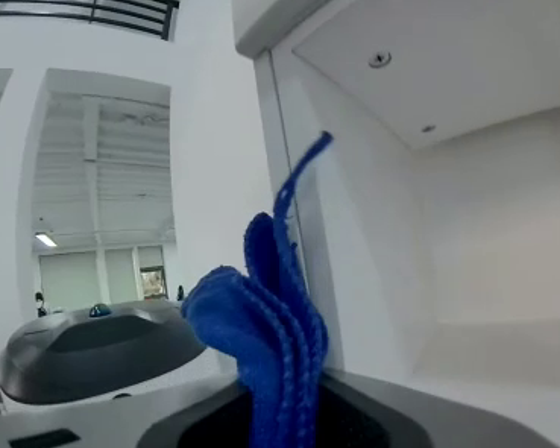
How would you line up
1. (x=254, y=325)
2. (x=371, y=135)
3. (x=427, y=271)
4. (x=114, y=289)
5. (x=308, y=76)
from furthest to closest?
1. (x=114, y=289)
2. (x=427, y=271)
3. (x=371, y=135)
4. (x=308, y=76)
5. (x=254, y=325)

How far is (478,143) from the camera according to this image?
0.741 ft

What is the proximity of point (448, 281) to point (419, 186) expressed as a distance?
133 mm

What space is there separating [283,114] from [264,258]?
81 mm

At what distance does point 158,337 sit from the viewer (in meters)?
0.39

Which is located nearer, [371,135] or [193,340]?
[371,135]

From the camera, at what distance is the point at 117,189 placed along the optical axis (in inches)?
107.87

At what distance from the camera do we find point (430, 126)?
0.22m

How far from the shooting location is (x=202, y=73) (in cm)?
93.1

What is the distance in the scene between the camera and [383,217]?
6.41 inches

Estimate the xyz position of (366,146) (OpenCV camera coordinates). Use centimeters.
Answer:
(6.5, -6.1, 16.8)

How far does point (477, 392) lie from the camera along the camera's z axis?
9.8 centimetres

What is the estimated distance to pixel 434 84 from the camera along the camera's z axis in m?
0.15

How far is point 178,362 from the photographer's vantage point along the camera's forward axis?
390mm

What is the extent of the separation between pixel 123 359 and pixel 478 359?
0.51m

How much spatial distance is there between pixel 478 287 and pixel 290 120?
0.951ft

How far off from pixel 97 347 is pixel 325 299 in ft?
1.43

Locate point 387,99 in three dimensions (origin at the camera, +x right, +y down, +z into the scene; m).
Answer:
(0.085, -0.103, 0.168)

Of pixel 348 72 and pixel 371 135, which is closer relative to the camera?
pixel 348 72

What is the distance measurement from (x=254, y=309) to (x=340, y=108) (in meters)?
0.14

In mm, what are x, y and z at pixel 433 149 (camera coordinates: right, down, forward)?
(203, -106, 271)

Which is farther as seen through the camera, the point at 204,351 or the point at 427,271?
the point at 204,351

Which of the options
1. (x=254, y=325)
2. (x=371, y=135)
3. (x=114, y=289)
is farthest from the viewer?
(x=114, y=289)
